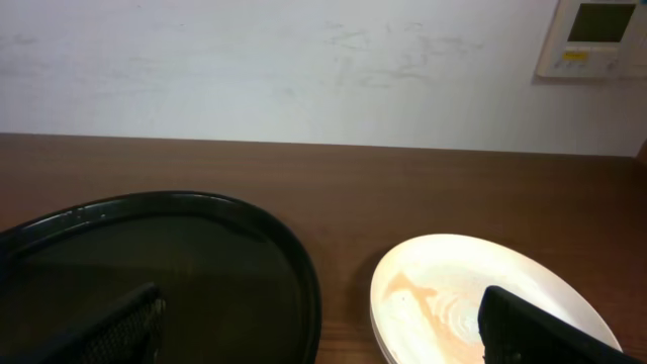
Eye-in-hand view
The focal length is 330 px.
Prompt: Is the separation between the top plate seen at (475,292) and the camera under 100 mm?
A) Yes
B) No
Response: B

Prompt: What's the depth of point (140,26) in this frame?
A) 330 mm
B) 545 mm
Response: B

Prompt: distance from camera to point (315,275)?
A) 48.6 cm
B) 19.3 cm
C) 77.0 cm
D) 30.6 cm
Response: D

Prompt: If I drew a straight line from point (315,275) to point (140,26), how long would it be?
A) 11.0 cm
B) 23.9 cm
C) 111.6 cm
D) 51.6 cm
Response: D

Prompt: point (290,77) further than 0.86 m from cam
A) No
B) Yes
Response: A

